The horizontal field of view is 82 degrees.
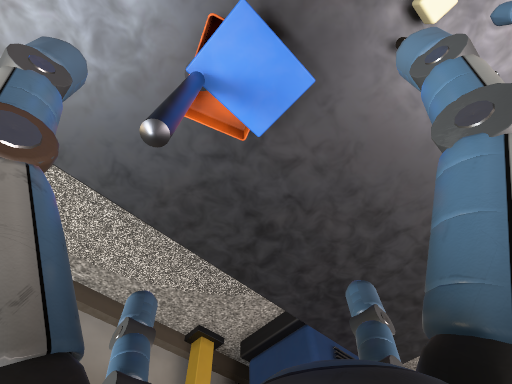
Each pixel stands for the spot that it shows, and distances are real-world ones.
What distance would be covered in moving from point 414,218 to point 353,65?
1.417ft

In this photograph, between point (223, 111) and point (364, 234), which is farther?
point (364, 234)

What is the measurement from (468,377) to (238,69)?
52.8cm

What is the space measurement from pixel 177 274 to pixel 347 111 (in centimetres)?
172.7

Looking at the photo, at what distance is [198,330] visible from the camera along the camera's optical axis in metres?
2.239

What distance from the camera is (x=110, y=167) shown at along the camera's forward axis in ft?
2.180

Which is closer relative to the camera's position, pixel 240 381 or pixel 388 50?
pixel 388 50

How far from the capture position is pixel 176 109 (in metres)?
0.314

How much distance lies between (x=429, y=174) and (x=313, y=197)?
279 millimetres

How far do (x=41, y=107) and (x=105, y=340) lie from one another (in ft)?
7.860

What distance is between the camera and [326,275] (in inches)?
33.92

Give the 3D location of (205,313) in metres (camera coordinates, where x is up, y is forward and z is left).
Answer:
(-0.915, 2.218, 0.380)

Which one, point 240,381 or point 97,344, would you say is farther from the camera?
point 240,381

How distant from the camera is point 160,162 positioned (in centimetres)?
66.2

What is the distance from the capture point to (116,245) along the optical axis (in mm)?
1859

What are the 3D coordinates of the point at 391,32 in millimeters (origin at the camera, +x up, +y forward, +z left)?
(296, 546, -251)

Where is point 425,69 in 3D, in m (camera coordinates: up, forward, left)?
(0.043, 0.104, -0.060)

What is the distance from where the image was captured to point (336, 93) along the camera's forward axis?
59.9 centimetres

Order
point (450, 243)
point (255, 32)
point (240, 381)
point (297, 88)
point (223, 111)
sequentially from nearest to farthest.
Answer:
point (450, 243)
point (255, 32)
point (297, 88)
point (223, 111)
point (240, 381)

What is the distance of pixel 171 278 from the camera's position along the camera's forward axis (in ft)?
6.632

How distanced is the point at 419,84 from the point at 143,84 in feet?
1.880

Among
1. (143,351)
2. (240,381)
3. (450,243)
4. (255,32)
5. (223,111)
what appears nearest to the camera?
(450,243)

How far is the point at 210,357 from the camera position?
7.242 ft
